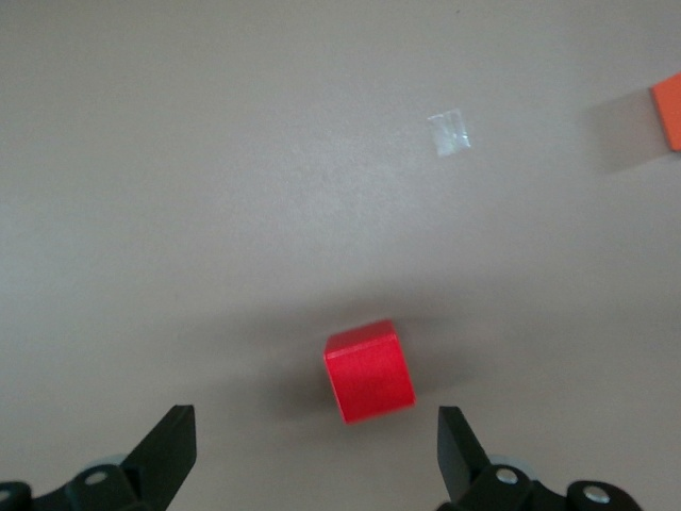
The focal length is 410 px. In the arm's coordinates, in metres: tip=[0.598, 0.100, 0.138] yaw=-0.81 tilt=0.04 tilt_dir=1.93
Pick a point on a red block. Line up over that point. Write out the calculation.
Red block: pixel (363, 357)
Going straight down, the gripper lands at: (334, 344)
Offset right in the image ≈ 0.019 m
Offset up in the image ≈ -0.006 m
Image right, in the arm's axes = (cos(yaw), sin(yaw)) = (cos(-0.81), sin(-0.81)) = (0.689, -0.724)
Image up, in the arm's axes = (-sin(yaw), cos(yaw)) = (0.724, 0.689)
Move = offset right × image right + offset up × image up = 0.019 × (0.689, -0.724) + (-0.006) × (0.724, 0.689) = (0.009, -0.018) m
Target = tip + move = (0.598, 0.100) + (0.009, -0.018) = (0.607, 0.082) m
Distance to move = √(0.009² + (-0.018)²) = 0.02012 m
Lined up to begin with (within 0.02 m)? 0.02012 ≥ 0.02, so no
